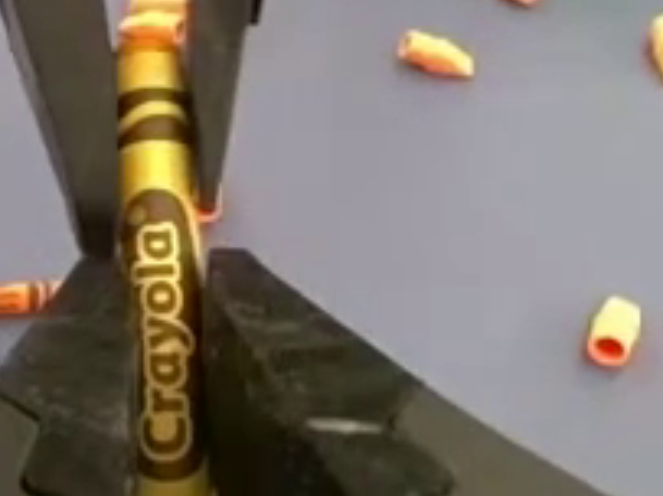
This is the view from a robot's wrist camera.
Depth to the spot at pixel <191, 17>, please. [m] 0.115 m
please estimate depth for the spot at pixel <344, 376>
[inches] 3.2 in
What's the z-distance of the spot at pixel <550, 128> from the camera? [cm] 37.2 cm
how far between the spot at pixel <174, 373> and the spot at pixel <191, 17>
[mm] 39 mm
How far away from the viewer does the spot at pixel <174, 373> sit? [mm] 101 mm
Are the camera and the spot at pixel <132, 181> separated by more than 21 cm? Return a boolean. false
